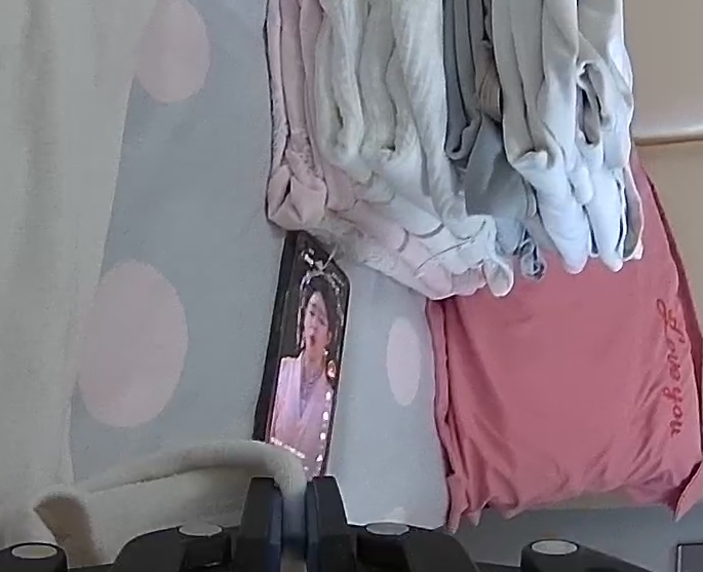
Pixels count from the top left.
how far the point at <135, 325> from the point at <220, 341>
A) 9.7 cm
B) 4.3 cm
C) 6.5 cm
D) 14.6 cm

C)

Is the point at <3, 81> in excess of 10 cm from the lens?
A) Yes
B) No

A)

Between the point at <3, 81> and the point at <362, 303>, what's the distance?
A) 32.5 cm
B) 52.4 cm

A)

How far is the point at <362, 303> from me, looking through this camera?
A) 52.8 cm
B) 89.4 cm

A)

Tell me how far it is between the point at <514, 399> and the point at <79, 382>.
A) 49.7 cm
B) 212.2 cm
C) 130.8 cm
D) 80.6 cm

A)

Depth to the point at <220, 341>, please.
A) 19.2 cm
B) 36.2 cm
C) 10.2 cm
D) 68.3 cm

B)

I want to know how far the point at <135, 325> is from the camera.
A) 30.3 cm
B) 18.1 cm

A)

